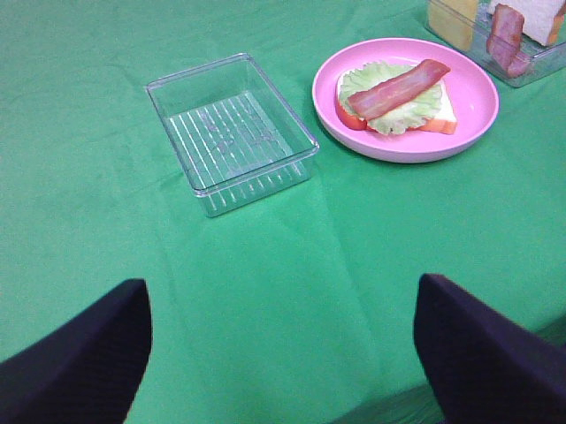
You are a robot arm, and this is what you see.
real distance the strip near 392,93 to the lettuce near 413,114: 0.036 m
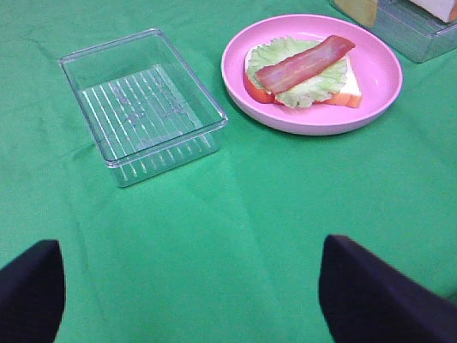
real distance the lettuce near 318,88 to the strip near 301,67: 0.035 m
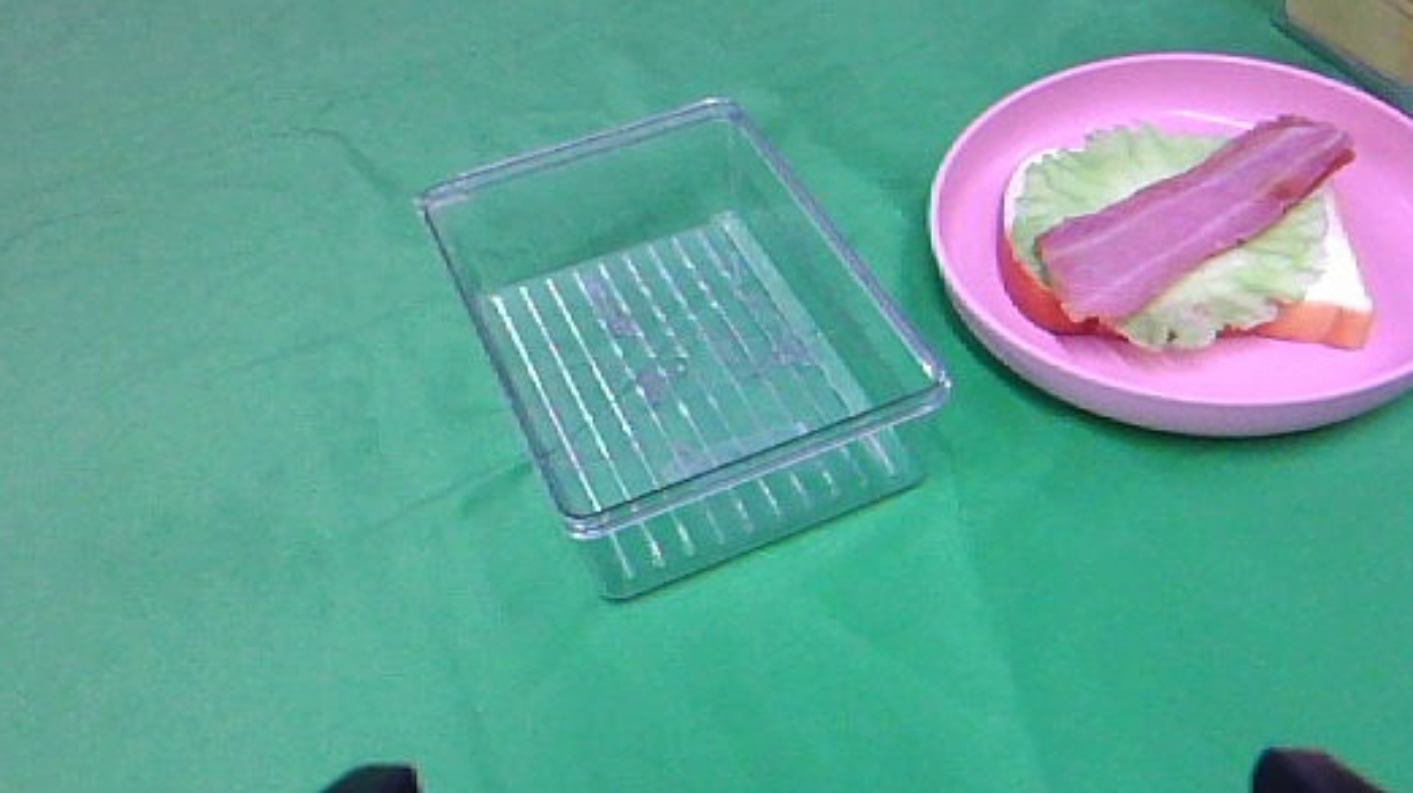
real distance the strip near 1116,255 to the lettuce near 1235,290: 0.045 m
